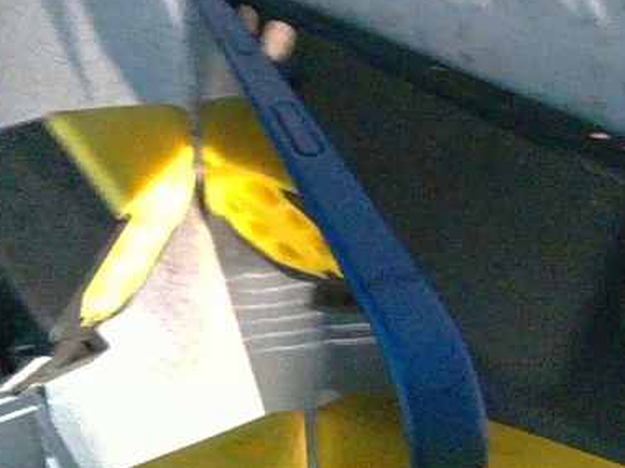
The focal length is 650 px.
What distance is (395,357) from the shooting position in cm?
6.5

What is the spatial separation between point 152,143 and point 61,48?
0.570ft

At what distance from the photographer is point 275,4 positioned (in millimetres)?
151

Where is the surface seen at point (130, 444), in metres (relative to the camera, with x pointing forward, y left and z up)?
(0.383, 0.104, -0.121)

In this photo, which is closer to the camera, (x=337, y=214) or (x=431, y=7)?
(x=337, y=214)

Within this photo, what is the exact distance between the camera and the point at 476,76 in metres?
0.111

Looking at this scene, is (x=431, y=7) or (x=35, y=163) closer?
(x=431, y=7)

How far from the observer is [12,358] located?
0.581 ft

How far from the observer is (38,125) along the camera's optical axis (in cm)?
17.4

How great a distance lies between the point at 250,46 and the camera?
13.4 cm

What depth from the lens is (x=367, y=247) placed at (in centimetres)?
7.7

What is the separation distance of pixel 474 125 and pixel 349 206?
0.113 feet

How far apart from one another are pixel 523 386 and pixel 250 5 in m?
0.109

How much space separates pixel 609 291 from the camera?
0.092 meters

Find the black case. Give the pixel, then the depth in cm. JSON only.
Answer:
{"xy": [555, 217], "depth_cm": 9.7}

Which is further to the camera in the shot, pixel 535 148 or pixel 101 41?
pixel 101 41

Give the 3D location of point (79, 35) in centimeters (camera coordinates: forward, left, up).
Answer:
(29.6, 10.5, 9.1)

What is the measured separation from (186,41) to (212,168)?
0.164ft
